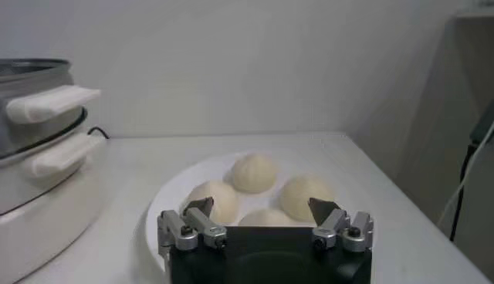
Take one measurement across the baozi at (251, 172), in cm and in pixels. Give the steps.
Actual size ~ 7.0 cm
Opposite edges: (243, 156), (262, 192)
Size in pixels = sqrt((262 - 243)**2 + (192 - 156)**2) = 41 px
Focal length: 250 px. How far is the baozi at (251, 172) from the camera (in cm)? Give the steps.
Depth = focal length * actual size / size in pixels = 250 * 7.0 / 41 = 42.7 cm
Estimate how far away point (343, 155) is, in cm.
56.3
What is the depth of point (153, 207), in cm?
36.5
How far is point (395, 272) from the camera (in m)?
0.29
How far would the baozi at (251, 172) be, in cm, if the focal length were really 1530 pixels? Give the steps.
Depth = focal length * actual size / size in pixels = 1530 * 7.0 / 41 = 261.2 cm
